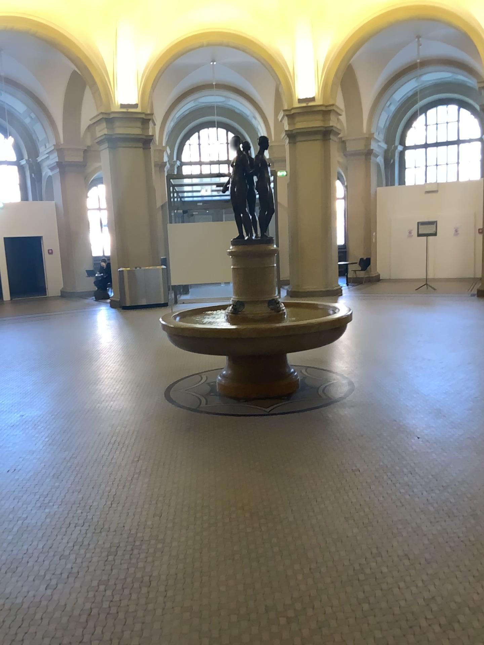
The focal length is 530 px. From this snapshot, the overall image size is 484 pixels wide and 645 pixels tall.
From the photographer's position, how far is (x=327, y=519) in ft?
9.50

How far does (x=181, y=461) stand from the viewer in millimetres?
3742

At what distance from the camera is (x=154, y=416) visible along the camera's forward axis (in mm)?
4711

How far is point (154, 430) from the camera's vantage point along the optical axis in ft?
14.3

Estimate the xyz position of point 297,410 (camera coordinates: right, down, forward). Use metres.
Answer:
(0.50, 0.85, 4.74)

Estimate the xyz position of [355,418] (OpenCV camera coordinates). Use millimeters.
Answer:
(958, 861, 4469)

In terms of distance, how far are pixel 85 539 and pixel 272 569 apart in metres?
1.02

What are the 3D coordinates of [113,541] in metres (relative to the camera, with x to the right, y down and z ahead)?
(-0.66, 1.17, 2.77)

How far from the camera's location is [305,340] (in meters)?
4.78

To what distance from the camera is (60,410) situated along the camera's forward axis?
4918 mm

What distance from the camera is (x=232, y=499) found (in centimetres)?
317

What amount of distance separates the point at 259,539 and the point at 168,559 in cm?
47

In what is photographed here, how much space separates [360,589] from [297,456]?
4.84 ft

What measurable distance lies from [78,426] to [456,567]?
316 cm

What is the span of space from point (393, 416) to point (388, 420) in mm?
133

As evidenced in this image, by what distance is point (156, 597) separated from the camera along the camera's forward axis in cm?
232

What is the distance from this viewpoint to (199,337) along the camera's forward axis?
488 centimetres

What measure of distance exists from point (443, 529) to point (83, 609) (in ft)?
5.86
